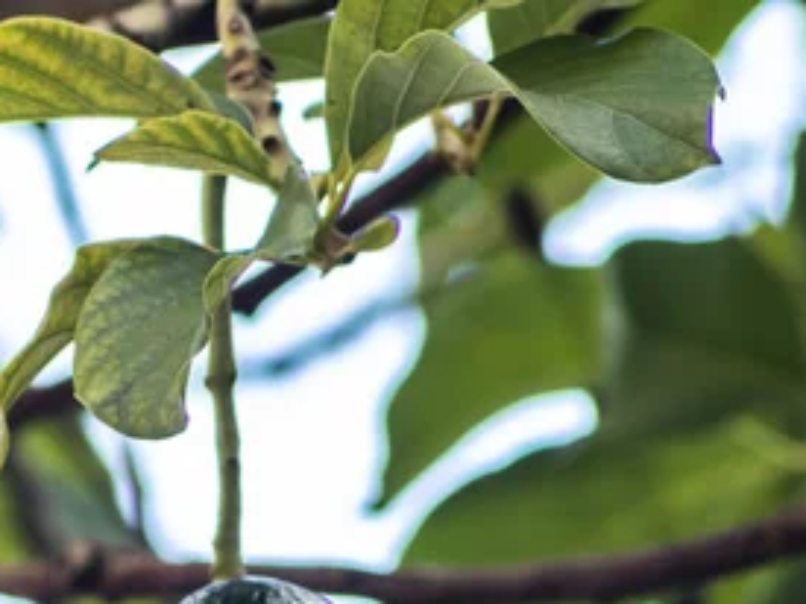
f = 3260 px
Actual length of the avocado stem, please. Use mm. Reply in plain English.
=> End to end, the avocado stem spans about 90 mm.
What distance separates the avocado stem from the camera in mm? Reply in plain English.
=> Along the camera's viewing axis, the avocado stem is 735 mm out.
